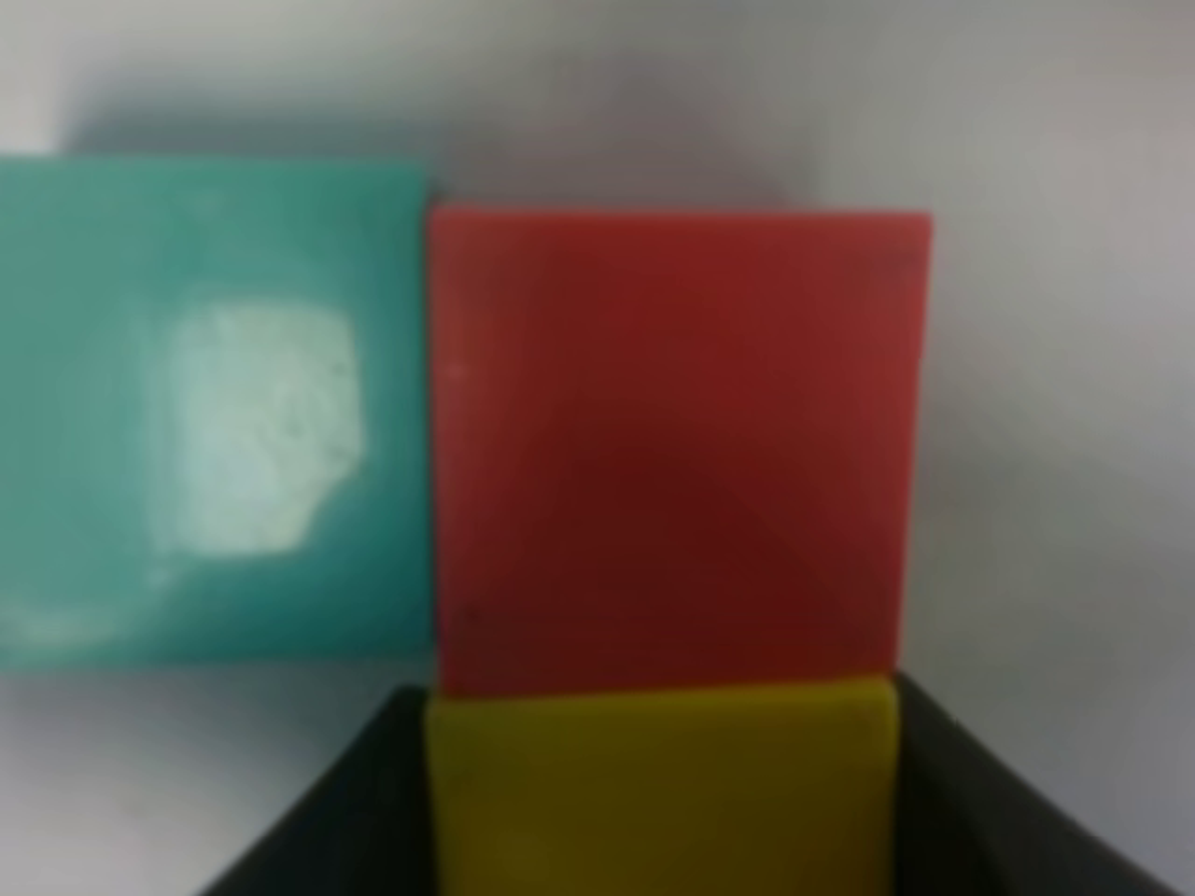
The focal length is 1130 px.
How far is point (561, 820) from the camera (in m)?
0.104
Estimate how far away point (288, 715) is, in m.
0.130
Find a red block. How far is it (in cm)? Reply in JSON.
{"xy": [673, 450], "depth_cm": 10.0}
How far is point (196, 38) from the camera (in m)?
0.112
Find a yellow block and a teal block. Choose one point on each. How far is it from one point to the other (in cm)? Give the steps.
Yellow block: pixel (663, 786), depth ≈ 10.5 cm
Teal block: pixel (208, 486), depth ≈ 9.9 cm
Difference across the image ≈ 4.8 cm
Depth difference = 10.5 - 9.9 = 0.6 cm
Total distance = √(difference across the image² + depth difference²) = √(4.8² + 0.6²) = 4.8 cm
